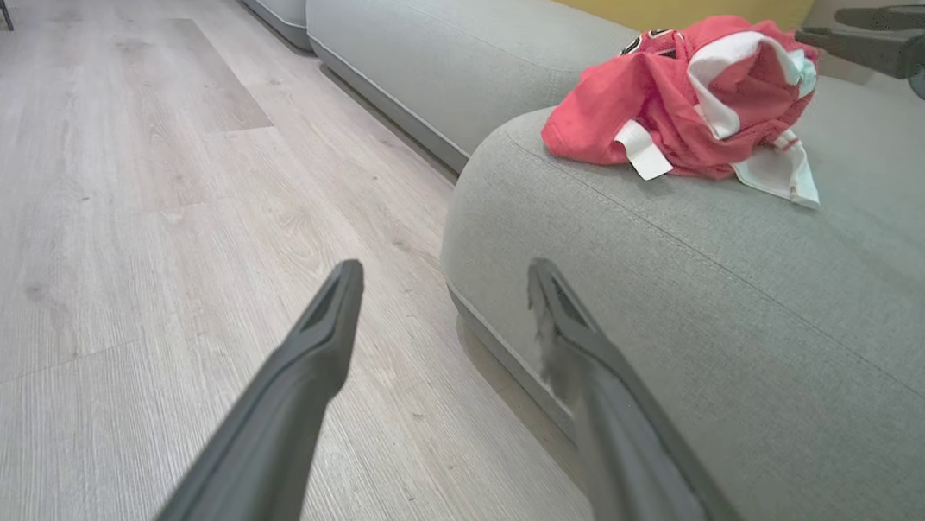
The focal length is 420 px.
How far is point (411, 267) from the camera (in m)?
0.778
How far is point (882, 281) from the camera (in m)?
0.309
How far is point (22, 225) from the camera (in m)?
0.714
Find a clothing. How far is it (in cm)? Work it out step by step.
Location: (682, 97)
Endpoints: (679, 175), (705, 19)
Size in the image = sqrt((705 - 679)**2 + (175 - 19)**2) = 158 px
Actual size ~ 14.9 cm
Distance = focal length * actual size / size in the image = 420 * 14.9 / 158 = 39.6 cm
